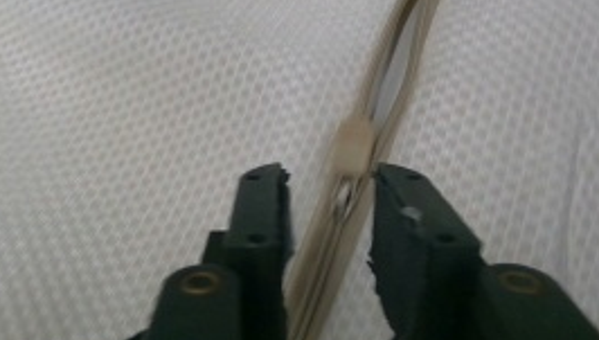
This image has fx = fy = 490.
The camera sees the spot at pixel (327, 323) at a depth of 0.10 meters.
Relative to the camera, the spot at pixel (483, 34) sits at a depth of 0.15 meters.
Going straight from the spot at pixel (314, 75) to the spot at pixel (172, 217) covers 0.06 meters.
The camera's distance to the spot at pixel (314, 75) comes out to 0.15 meters.
In this image, the depth of the spot at pixel (564, 226) is roughly 0.13 meters.
